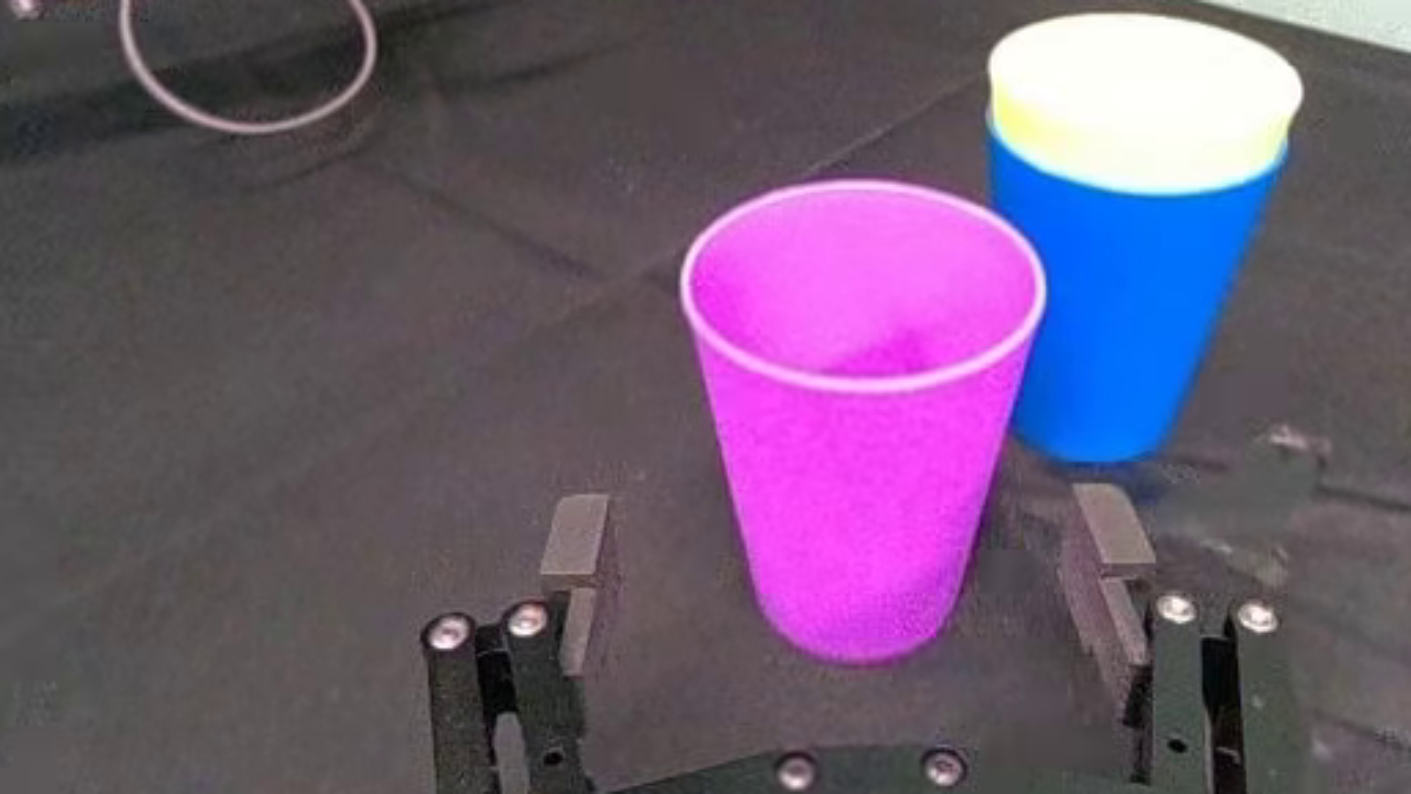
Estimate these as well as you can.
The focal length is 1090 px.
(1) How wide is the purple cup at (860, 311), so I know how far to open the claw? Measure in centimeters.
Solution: ~5 cm
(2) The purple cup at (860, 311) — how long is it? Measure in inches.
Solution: ~4 in
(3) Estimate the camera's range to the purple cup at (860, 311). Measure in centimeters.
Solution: ~23 cm
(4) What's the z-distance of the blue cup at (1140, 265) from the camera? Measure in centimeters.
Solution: ~22 cm
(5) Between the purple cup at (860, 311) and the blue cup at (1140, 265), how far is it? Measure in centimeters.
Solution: ~6 cm
